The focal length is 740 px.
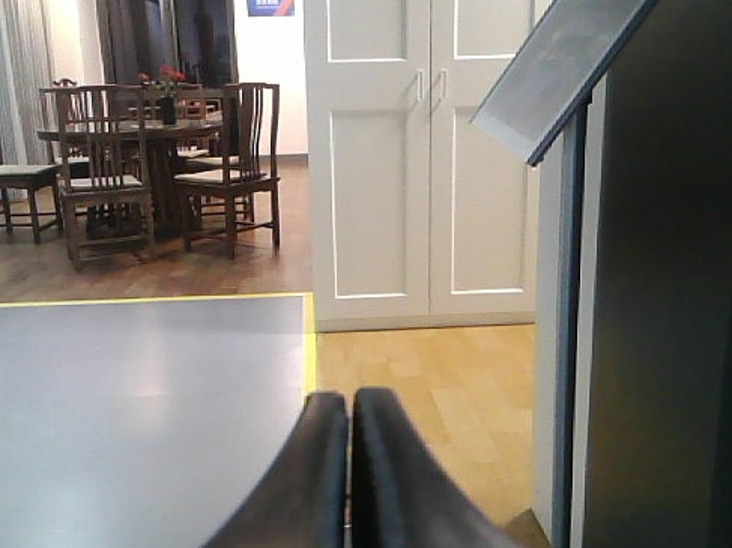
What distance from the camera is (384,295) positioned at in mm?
3076

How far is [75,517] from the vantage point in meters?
1.821

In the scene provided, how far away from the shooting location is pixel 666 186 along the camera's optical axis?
2.904 ft

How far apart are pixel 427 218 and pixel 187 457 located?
4.496ft

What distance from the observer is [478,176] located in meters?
2.914

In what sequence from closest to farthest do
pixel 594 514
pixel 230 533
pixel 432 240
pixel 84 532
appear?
1. pixel 230 533
2. pixel 594 514
3. pixel 84 532
4. pixel 432 240

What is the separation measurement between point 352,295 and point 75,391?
1120 mm

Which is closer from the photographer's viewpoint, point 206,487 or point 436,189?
point 206,487

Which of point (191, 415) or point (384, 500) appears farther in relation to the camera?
point (191, 415)

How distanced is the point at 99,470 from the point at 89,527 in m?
0.269

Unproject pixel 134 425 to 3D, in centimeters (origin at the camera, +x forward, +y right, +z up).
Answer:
(226.6, -70.8, -46.5)

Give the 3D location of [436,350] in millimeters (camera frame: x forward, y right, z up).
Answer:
(2850, 267, -295)

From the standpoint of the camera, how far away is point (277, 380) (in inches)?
100.91

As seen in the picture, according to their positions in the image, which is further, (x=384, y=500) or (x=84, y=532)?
(x=84, y=532)

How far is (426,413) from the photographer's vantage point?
7.792 feet

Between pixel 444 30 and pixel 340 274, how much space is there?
1021mm

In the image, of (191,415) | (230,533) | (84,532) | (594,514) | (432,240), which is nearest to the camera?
(230,533)

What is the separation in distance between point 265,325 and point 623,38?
2.518m

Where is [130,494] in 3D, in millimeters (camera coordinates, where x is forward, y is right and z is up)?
(1905, -605, -566)

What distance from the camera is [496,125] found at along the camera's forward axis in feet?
2.887

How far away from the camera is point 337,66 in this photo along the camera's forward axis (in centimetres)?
274.0

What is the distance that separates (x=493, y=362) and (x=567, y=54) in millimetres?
2058

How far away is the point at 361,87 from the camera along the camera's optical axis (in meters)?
2.765
